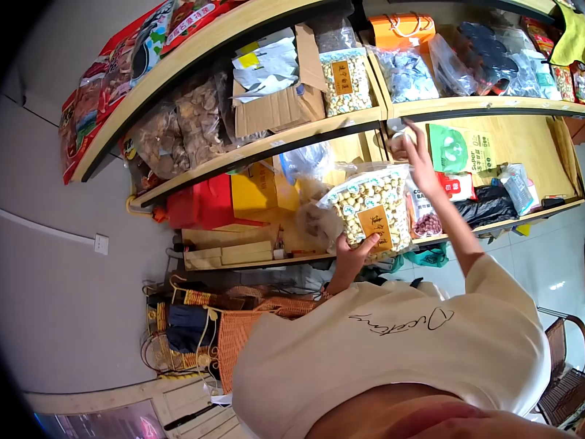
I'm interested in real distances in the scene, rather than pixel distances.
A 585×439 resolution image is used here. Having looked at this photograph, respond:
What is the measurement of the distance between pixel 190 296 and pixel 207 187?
48.8 centimetres

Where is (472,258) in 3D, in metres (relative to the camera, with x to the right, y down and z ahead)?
(0.338, 0.076, 0.320)

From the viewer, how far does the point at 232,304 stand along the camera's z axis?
1104 millimetres

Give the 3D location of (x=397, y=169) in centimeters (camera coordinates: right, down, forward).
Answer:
(16.9, -8.2, 32.8)

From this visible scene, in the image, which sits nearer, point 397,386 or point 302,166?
point 397,386

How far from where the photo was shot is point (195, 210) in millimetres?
910

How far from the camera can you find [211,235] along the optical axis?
120.9 cm

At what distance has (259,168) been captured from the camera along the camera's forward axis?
2.579ft

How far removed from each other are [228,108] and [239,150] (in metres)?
0.163

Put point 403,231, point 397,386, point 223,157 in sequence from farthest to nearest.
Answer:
1. point 223,157
2. point 403,231
3. point 397,386

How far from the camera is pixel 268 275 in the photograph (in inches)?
66.17

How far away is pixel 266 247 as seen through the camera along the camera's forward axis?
1.041 meters

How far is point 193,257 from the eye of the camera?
3.875 feet

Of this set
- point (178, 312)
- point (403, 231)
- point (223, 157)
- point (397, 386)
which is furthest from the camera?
point (178, 312)

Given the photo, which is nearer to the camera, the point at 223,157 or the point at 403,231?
the point at 403,231

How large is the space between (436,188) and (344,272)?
234 millimetres

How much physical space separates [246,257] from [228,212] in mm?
302

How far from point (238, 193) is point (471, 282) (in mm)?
774

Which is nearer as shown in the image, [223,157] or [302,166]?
[223,157]

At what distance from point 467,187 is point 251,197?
0.858 meters

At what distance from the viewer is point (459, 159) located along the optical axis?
28.84 inches

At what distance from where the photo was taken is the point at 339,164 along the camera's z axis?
2.999 feet

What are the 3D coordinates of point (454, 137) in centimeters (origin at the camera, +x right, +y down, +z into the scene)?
(70.2, -37.0, 74.7)
